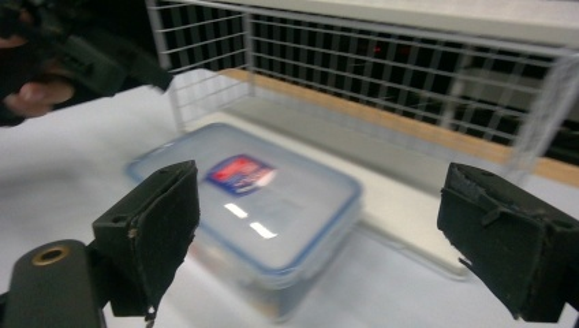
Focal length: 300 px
What's the distance between the point at (x=271, y=219) and the point at (x=157, y=129) in centimeters? Answer: 32.6cm
What's the distance between the point at (x=152, y=190) and the point at (x=449, y=26) in centimeters? Answer: 18.6cm
What's the distance between the point at (x=186, y=308) and the point at (x=97, y=172) in centimeters? Answer: 23.5cm
Can you see whether the point at (x=152, y=190) or the point at (x=157, y=129) is farther from the camera? Answer: The point at (x=157, y=129)
The point at (x=235, y=239) closer than 10cm to the lens? Answer yes or no. Answer: No
I need to know which of the point at (x=97, y=172) and the point at (x=186, y=308) is farther from the camera. Answer: The point at (x=97, y=172)
